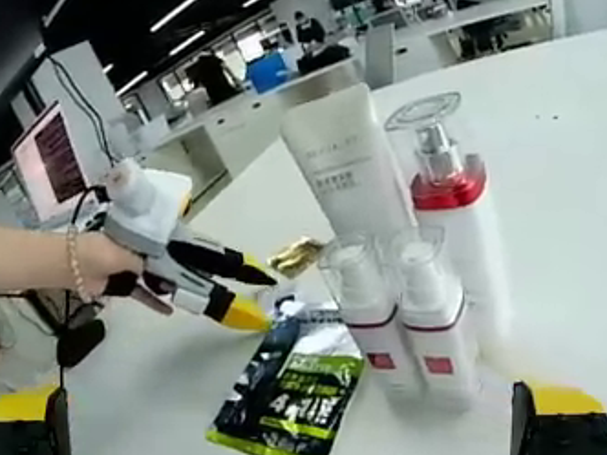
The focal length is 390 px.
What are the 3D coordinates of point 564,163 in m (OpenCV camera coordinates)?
(0.296, -0.071, 0.362)

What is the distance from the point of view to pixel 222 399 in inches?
12.22

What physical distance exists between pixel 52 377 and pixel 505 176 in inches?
27.17

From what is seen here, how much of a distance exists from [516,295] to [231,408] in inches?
9.62

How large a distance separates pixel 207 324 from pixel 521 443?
1.301ft

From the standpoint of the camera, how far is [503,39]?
2.788 metres

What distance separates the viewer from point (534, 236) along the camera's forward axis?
29.9 centimetres

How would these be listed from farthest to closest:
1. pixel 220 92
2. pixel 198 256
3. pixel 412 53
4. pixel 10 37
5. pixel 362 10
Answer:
pixel 362 10
pixel 220 92
pixel 412 53
pixel 10 37
pixel 198 256

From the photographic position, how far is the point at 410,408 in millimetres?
226

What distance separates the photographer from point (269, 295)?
0.427 m

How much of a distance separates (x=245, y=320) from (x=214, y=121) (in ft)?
9.524

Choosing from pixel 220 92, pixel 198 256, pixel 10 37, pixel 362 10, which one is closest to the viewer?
pixel 198 256

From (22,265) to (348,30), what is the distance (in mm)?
5696

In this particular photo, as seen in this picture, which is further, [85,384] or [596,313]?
[85,384]

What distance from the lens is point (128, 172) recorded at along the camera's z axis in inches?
11.87

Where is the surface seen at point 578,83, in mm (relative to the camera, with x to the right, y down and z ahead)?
(484, -248, 516)

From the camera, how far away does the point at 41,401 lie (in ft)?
0.267

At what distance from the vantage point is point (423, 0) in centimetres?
425.3

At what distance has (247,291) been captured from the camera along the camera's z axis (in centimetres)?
45.5

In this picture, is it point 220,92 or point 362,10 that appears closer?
point 220,92

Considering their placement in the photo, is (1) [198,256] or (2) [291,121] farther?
(1) [198,256]

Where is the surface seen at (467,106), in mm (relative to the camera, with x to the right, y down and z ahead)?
(308, -224, 655)

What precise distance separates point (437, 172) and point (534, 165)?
29.1 centimetres
